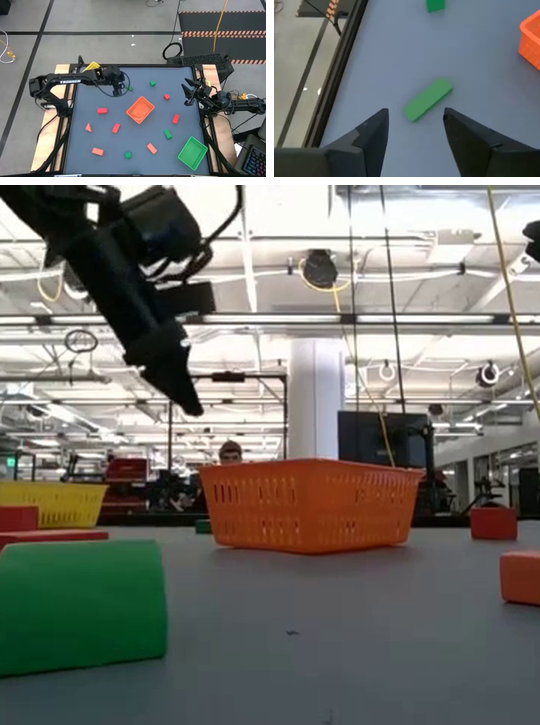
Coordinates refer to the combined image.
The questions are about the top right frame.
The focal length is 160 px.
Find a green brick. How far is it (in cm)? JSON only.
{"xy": [428, 100], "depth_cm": 22.3}
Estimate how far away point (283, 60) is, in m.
1.617
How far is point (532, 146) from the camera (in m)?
0.188
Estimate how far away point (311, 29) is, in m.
1.594
